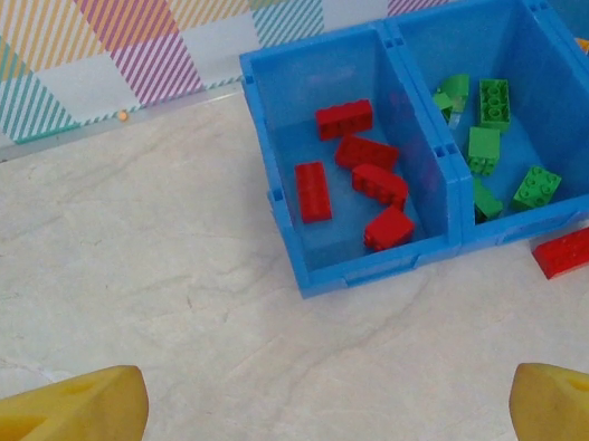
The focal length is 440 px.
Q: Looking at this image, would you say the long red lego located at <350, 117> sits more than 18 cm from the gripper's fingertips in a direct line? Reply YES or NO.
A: YES
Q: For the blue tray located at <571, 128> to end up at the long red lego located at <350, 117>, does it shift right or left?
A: left
